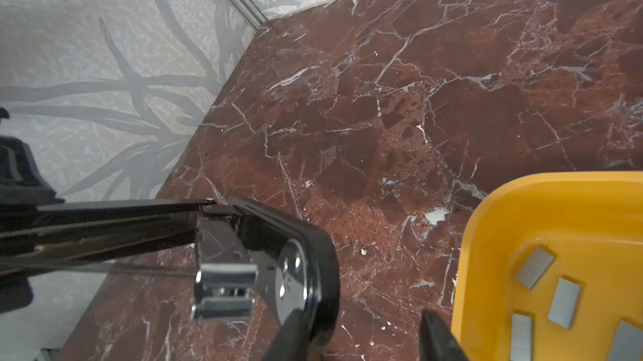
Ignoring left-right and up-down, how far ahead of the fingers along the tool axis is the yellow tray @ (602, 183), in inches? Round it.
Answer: 3 inches
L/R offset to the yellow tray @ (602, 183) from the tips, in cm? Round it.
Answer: 14 centimetres right
